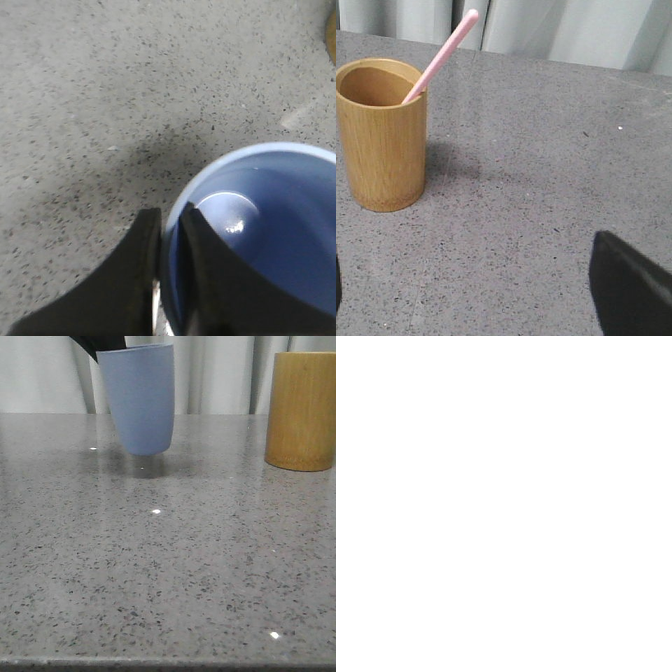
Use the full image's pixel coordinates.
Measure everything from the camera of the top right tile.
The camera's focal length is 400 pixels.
Q1. Determine the lateral and vertical displacement of the end effector required to align it with the pale pink chopstick at (439, 54) in the gripper's own frame. Reply in plain English.
A1. The sideways and vertical offset from the gripper's axis to the pale pink chopstick at (439, 54) is 0.021 meters left and 0.035 meters up.

Q2. Is the yellow-brown bamboo cylinder at (381, 137) on the gripper's right or left side? Reply in plain English.
A2. To center on the yellow-brown bamboo cylinder at (381, 137), the arm must translate left.

Q3. Along the viewing direction, how far away is the yellow-brown bamboo cylinder at (381, 137)? Reply in plain English.
A3. The z-distance from the camera to the yellow-brown bamboo cylinder at (381, 137) is 0.336 meters.

Q4. Find the depth of the pale pink chopstick at (439, 54). Reply in plain English.
A4. The range from the camera to the pale pink chopstick at (439, 54) is 0.304 meters.

